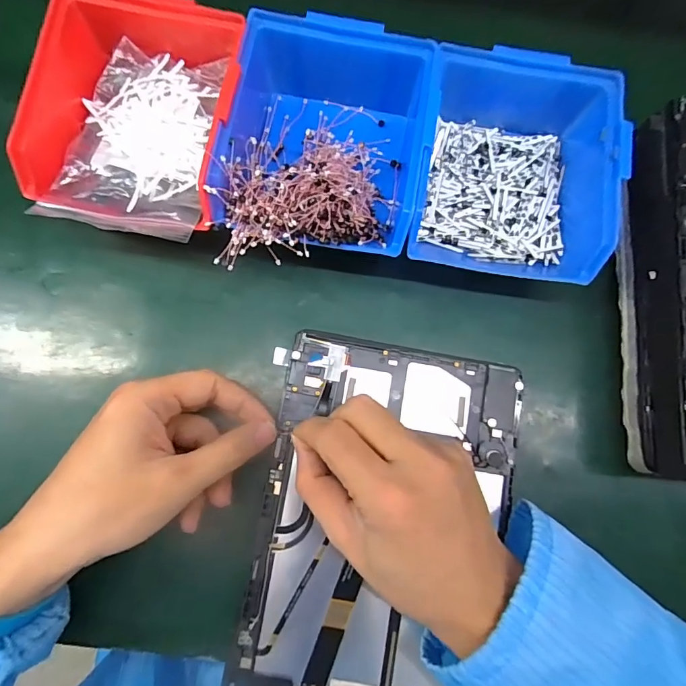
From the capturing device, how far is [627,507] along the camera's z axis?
29.3 centimetres

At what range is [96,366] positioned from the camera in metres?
0.29

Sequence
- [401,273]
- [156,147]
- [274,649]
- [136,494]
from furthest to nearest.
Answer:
1. [401,273]
2. [156,147]
3. [274,649]
4. [136,494]

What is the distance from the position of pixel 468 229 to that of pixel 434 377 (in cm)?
11.6

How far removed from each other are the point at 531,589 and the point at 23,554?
238mm

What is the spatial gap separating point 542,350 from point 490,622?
0.19 meters

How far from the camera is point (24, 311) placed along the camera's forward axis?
0.968 feet

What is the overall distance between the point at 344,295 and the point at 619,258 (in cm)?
20.4

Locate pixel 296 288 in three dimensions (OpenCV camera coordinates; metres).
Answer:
(-0.034, -0.040, 0.311)

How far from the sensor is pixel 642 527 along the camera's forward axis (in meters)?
0.29

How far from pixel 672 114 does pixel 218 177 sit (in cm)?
30.1

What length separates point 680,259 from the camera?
0.871 ft

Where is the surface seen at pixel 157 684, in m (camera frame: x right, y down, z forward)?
(-0.129, 0.237, 0.296)

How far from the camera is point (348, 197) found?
0.932 feet

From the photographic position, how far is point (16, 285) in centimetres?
30.0

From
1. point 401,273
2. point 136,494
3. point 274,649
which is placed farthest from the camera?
point 401,273

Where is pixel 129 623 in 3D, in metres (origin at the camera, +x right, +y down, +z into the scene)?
(-0.138, 0.181, 0.275)

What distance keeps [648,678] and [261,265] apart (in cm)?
32.3

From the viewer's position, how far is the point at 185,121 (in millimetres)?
287

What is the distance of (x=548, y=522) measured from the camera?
0.790ft

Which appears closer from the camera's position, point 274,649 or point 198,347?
point 274,649

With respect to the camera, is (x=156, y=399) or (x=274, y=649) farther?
(x=274, y=649)
